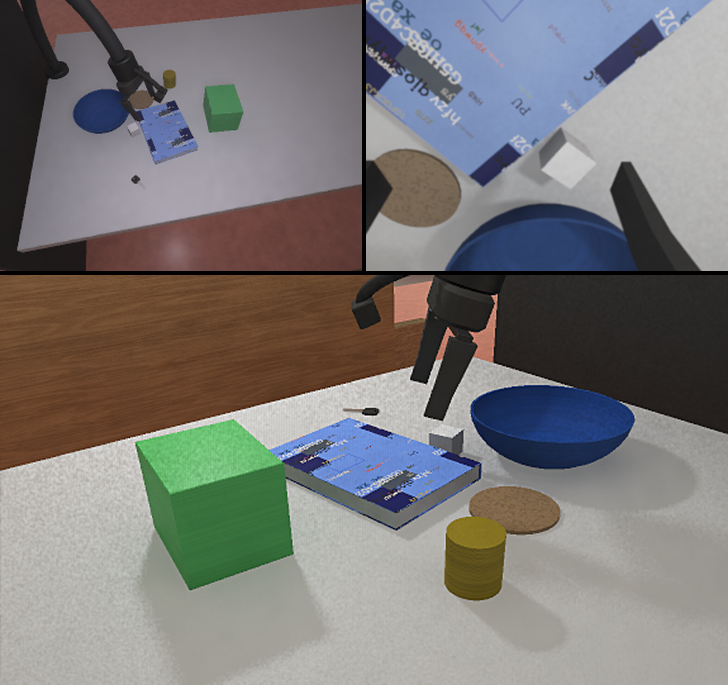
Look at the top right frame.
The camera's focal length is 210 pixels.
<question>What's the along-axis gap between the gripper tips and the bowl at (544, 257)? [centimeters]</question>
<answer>3.1 centimeters forward.</answer>
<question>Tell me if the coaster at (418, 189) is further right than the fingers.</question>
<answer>no</answer>
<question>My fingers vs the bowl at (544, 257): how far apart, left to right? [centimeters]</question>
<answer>3.1 centimeters to the right to line up with the bowl at (544, 257).</answer>
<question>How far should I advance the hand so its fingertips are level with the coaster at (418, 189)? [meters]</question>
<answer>Approx. 0.057 meters.</answer>
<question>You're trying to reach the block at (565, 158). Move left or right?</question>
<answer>The block at (565, 158)? right.</answer>
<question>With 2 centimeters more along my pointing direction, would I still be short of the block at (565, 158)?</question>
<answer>yes</answer>
